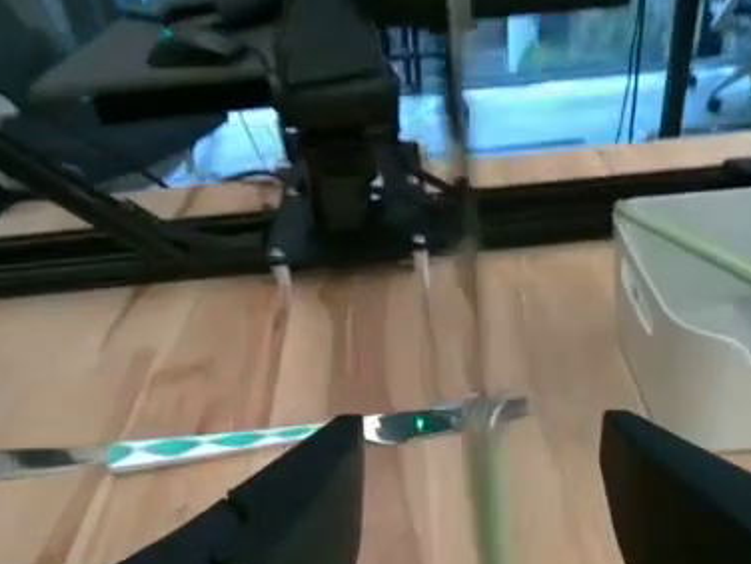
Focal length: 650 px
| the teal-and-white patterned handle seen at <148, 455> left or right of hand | left |
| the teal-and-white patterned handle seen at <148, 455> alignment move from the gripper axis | left 16.4 cm / down 13.5 cm |
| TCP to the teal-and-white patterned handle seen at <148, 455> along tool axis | 21.3 cm |
